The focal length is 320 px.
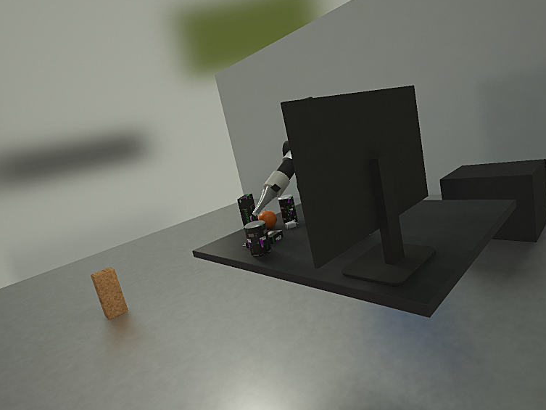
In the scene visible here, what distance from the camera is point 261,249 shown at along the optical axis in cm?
109.6

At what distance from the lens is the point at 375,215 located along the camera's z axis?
0.789m

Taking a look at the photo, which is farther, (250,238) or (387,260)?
(250,238)

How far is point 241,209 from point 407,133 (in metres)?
0.701

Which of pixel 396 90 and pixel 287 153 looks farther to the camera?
pixel 287 153

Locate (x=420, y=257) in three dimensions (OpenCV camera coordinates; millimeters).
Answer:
(372, 133, 806)

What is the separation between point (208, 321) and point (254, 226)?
4.391 ft

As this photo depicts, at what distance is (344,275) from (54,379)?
200.2 cm

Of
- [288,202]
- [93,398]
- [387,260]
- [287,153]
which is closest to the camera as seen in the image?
[387,260]

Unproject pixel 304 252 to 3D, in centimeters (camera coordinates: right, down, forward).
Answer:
(10.2, 15.4, 105.2)

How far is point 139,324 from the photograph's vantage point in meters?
2.346

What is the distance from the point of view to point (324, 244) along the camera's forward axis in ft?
2.178

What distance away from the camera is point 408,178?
2.958 ft

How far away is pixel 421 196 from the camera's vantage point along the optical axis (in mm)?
956

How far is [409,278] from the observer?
0.737m

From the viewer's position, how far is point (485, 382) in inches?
48.83

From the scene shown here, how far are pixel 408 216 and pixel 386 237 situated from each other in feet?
1.411
